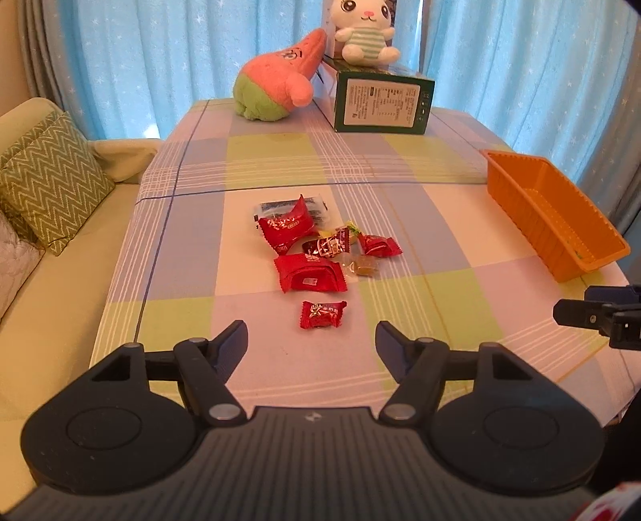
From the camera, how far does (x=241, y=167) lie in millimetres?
436

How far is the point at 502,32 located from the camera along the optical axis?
22.60 inches

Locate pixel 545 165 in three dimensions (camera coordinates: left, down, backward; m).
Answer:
(-0.464, -0.175, -0.445)

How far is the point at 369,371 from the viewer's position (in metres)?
0.238

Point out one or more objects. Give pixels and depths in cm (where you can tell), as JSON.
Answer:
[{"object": "bigger red packet", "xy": [311, 277], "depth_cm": 28.3}, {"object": "table", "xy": [401, 168], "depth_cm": 46.3}, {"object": "small red candy", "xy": [323, 315], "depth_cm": 25.6}, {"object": "clear-wrapped brown sweet", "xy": [363, 267]}]

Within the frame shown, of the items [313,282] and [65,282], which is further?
[65,282]

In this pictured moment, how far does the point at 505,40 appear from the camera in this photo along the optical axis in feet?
1.939

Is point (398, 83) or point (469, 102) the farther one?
point (469, 102)

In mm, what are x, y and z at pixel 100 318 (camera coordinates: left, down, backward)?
(524, 159, -594)

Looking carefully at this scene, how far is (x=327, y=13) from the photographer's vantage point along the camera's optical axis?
0.453 metres

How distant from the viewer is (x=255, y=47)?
2.404 ft

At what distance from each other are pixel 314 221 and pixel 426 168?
25.6 centimetres

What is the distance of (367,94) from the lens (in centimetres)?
49.3

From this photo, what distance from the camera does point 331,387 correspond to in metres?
0.227

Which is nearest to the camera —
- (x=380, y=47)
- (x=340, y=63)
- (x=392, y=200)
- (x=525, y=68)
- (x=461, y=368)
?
(x=461, y=368)

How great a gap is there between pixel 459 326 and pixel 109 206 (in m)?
1.060

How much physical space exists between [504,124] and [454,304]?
85.2 cm

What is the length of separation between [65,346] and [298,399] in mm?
670
